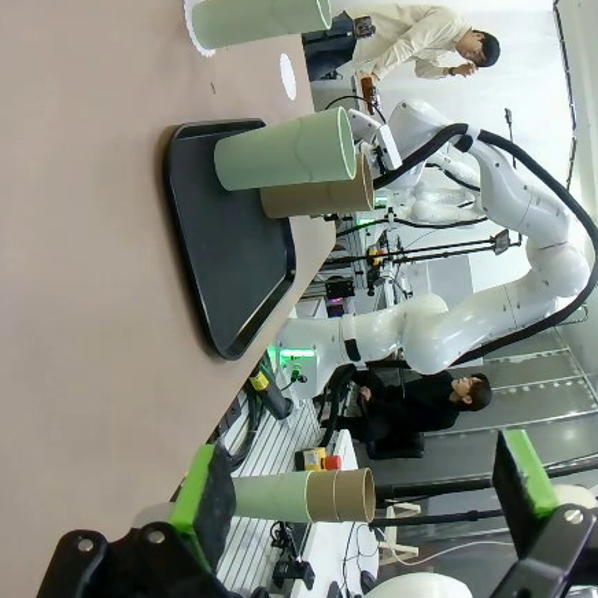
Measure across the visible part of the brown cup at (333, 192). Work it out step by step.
Real size ≈ 16.4 cm
Edge pixels: (267, 216), (371, 179)
Apparent size = √((371 − 267)² + (216 − 179)²) = 110 px
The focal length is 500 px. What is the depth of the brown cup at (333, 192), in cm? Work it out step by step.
Distance = focal length × real size / apparent size = 500 × 16.4 / 110 = 74.5 cm
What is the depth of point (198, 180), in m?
0.521
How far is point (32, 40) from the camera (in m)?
0.266
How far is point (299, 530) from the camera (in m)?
0.996
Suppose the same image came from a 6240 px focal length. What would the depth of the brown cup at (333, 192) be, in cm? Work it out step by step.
Distance = focal length × real size / apparent size = 6240 × 16.4 / 110 = 930.3 cm
